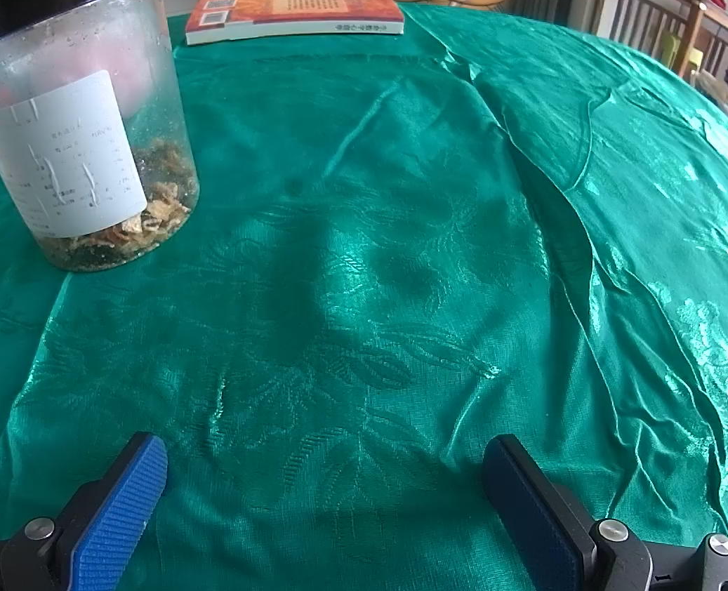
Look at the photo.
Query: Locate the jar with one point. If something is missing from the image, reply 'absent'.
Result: column 80, row 130
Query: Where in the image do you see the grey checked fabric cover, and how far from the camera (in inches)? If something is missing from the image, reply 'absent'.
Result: absent
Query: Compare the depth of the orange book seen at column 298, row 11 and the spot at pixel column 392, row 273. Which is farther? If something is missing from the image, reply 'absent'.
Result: the orange book seen at column 298, row 11
